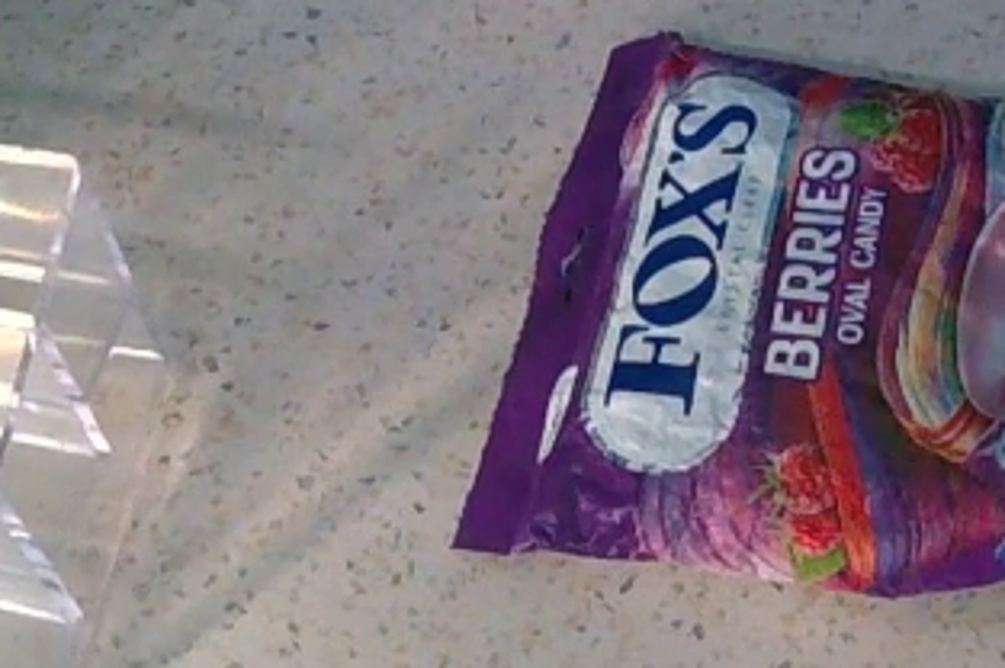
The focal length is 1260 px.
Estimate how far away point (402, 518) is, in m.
0.28
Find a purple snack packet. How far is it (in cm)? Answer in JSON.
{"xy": [897, 354], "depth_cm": 24.8}
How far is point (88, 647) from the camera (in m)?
0.28
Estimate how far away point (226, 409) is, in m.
0.30
